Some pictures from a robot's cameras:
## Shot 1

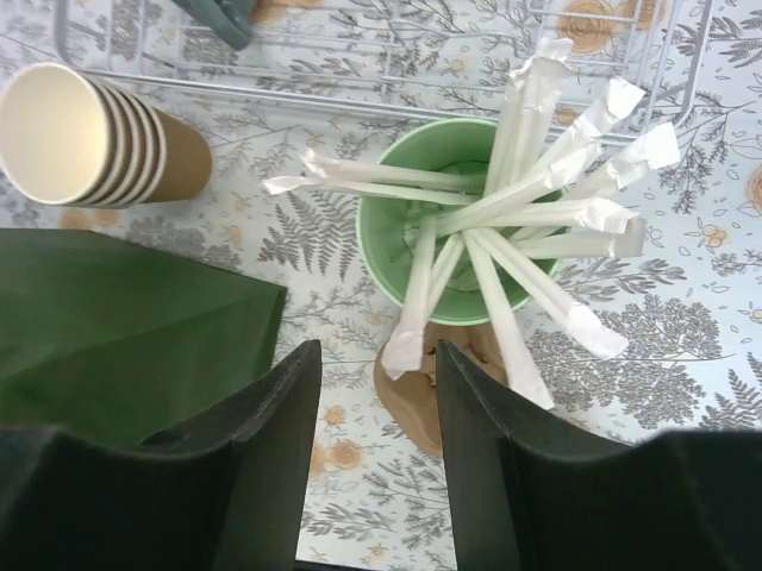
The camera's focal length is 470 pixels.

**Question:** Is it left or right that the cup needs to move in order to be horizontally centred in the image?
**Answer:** Right.

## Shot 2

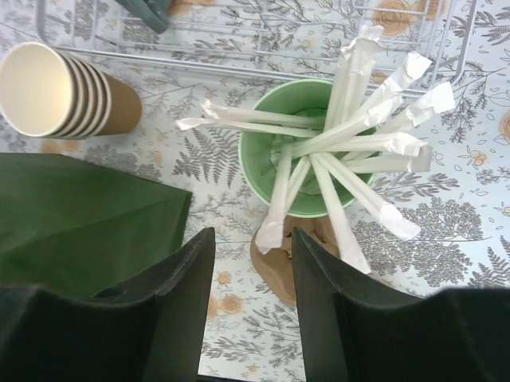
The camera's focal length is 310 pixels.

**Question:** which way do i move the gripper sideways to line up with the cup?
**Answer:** Left.

